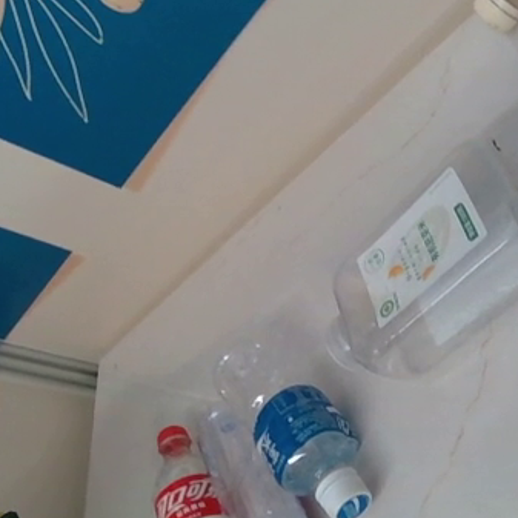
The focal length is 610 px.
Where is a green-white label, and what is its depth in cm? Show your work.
Location: (441, 228)
Endpoints: (370, 297), (469, 198)
Size in pixels = √((469 − 370)² + (297 − 198)²) = 140 px
Real size ≈ 8.4 cm
Distance = focal length × real size ÷ size in pixels = 610 × 8.4 ÷ 140 = 36.6 cm
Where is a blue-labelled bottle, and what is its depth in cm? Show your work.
Location: (308, 443)
Endpoints: (263, 454), (335, 407)
Size in pixels = √((335 − 263)² + (454 − 407)²) = 86 px
Real size ≈ 5.8 cm
Distance = focal length × real size ÷ size in pixels = 610 × 5.8 ÷ 86 = 41.1 cm
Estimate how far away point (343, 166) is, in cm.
53.0
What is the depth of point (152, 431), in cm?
68.7
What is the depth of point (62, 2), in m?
0.426
